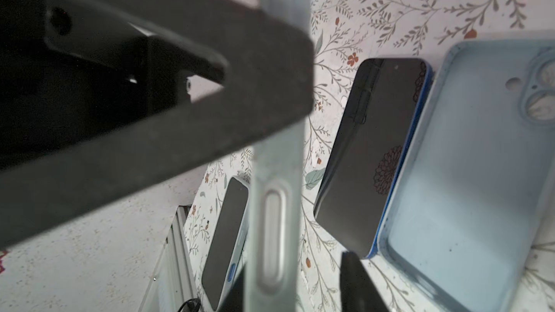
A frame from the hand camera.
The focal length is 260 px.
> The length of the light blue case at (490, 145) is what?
Approximately 0.153 metres.
